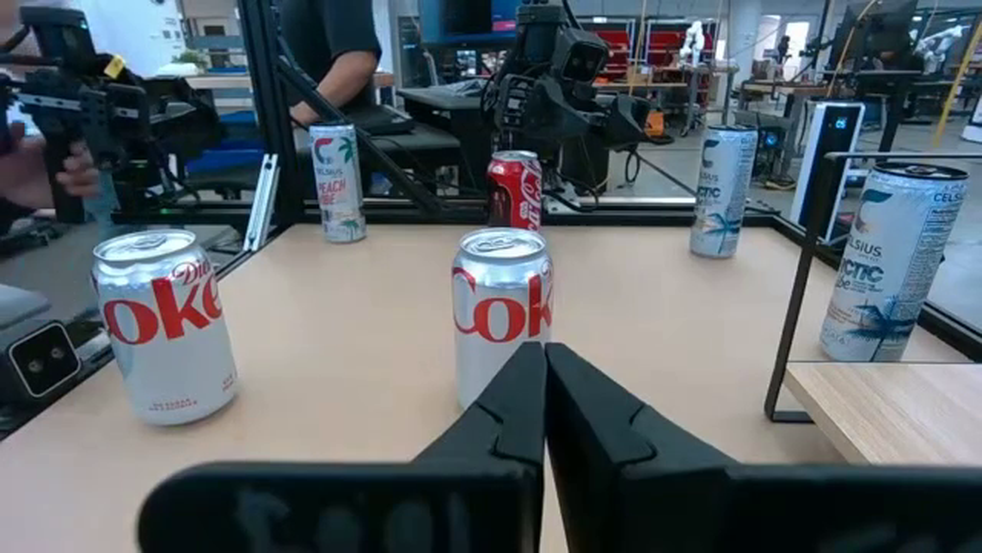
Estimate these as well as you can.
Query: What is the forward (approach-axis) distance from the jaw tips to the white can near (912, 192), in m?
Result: approximately 0.242 m
